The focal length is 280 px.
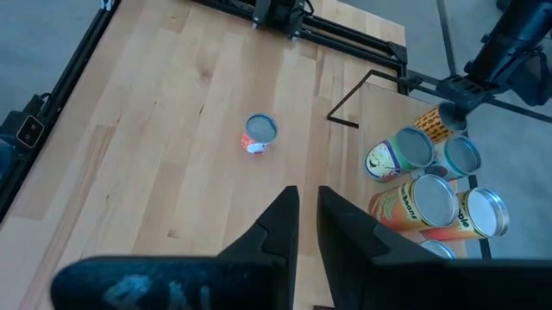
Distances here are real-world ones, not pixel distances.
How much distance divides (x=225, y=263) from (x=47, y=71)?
5.892 ft

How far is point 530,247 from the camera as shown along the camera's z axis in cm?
184.0

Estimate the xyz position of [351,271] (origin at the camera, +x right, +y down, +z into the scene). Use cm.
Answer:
(1.9, 2.9, 6.8)

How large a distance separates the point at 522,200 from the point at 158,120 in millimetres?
2536

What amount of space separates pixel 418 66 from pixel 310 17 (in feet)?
6.42

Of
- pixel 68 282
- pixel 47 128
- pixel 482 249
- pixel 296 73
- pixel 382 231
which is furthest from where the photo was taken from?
pixel 482 249

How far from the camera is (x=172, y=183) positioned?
1.662ft

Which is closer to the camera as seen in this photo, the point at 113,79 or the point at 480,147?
the point at 113,79

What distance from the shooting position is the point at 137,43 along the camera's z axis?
59.2 centimetres

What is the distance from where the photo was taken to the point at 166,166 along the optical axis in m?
0.52

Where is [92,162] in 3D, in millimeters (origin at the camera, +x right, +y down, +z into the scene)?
(-320, 16, 482)

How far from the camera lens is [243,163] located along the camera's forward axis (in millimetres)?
560

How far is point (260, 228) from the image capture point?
0.07 metres

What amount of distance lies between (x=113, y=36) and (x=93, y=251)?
1.431 ft

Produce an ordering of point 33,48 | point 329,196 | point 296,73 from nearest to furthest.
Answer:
1. point 329,196
2. point 296,73
3. point 33,48

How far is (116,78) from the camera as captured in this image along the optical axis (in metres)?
0.55

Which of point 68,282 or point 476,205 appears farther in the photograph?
point 476,205

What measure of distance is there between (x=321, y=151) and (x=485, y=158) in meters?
2.06

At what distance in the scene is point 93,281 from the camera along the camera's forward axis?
33mm

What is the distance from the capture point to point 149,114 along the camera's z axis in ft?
1.78

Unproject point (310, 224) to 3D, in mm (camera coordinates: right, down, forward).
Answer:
(72, 142, 552)

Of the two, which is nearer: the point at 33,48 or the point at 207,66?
the point at 207,66

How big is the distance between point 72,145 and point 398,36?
894mm
